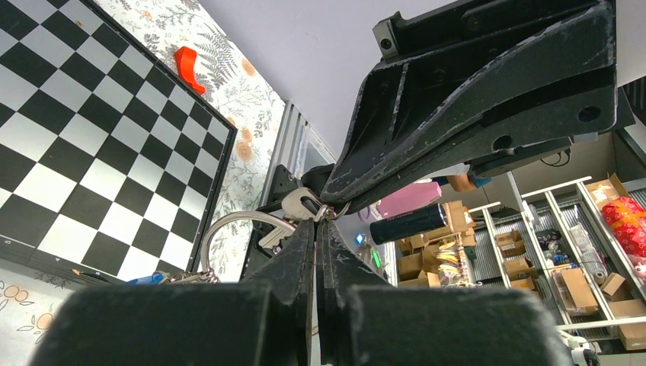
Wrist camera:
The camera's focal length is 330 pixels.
How much deeper does the point at (190, 264) sit in the image than the point at (91, 165) in millimeters? No need to be exact. Say it as you would aloud.
Sixty millimetres

Give me the range from the camera to the point at (599, 284). In millimeters, please. No need to be exact. Say it as you would aloud.
Three thousand one hundred millimetres

Determine whether the point at (325, 268) is located at a distance greater than 40 millimetres from the camera. True or false?
True

Depth reading at the point at (283, 93) in millimeters? No need to be exact. Say it as you would aloud.
Seven hundred ninety-six millimetres

How much distance separates the camera from the point at (273, 342) in millimeters? No need to be exact. Say it as you would aloud.
Forty-one millimetres

